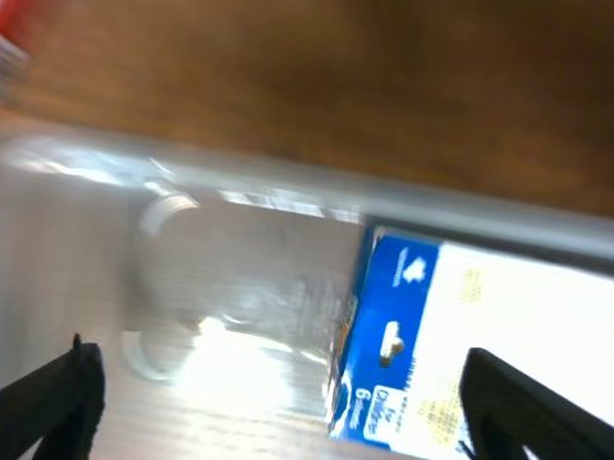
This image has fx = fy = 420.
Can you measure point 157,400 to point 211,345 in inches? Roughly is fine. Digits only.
2

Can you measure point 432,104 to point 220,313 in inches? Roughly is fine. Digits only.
7

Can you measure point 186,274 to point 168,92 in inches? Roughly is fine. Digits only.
4

